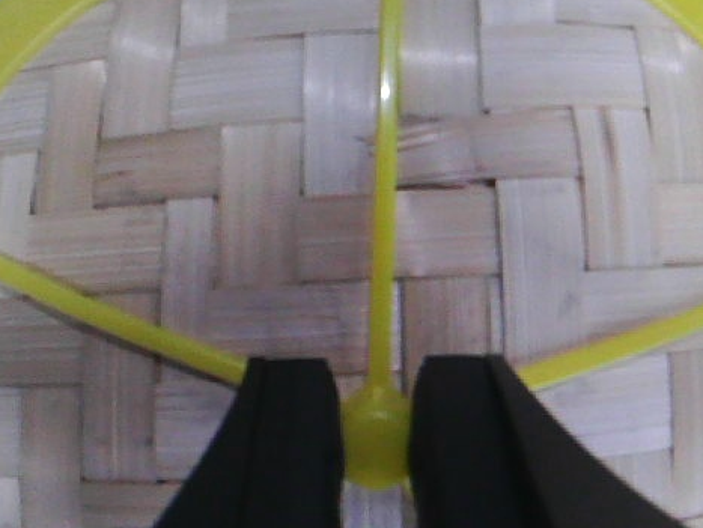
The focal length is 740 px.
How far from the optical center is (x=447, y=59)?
0.471 feet

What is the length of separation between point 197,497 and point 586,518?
42 millimetres

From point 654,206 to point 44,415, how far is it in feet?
0.396

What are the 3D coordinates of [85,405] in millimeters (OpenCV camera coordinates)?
(-48, 25, 138)

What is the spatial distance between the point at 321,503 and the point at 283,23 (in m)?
0.096

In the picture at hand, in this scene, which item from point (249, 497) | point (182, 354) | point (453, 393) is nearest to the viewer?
point (249, 497)

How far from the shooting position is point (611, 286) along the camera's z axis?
140mm

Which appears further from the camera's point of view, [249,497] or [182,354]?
[182,354]

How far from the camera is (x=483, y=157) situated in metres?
0.140

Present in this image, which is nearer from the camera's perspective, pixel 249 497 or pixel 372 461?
pixel 249 497

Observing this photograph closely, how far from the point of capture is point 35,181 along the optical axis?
0.475ft

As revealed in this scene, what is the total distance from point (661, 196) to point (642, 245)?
11 millimetres

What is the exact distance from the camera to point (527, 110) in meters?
0.143

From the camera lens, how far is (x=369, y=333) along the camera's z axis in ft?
0.445

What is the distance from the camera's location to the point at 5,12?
0.147m

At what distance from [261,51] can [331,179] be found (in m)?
0.030

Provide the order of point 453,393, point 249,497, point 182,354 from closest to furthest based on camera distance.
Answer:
point 249,497 → point 453,393 → point 182,354

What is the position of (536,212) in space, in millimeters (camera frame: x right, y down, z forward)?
(35, -10, 140)

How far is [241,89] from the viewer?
5.60 inches

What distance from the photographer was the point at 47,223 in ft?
0.468

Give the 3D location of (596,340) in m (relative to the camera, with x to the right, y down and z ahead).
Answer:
(0.046, 0.014, 0.139)

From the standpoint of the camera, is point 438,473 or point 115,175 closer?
point 438,473
